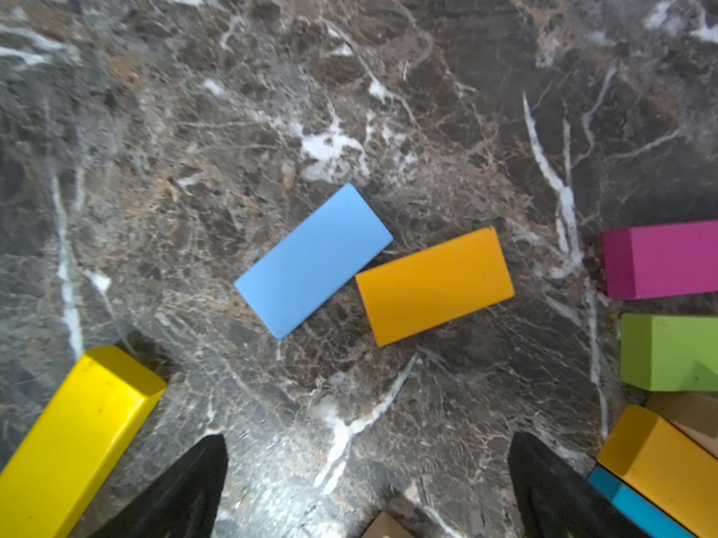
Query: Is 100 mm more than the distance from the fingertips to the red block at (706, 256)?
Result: No.
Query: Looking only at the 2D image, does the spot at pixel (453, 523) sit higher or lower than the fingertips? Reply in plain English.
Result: In the 2D image, the spot at pixel (453, 523) appears lower than the fingertips.
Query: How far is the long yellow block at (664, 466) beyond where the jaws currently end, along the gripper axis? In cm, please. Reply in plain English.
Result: Only counting the approach direction, the long yellow block at (664, 466) is forward of the fingertip plane by 1.8 cm.
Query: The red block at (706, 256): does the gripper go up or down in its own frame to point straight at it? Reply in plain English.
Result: In the gripper's own frame, the vertical direction toward the red block at (706, 256) is up.
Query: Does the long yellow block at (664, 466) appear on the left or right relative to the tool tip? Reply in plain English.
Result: With the gripper as reference, the long yellow block at (664, 466) sits to the right.
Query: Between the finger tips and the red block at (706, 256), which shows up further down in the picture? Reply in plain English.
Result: In the picture, the finger tips appear further down.
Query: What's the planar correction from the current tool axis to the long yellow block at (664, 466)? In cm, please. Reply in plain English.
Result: The in-plane displacement from the gripper axis to the long yellow block at (664, 466) amounts to 12.6 cm right and 3.5 cm down.
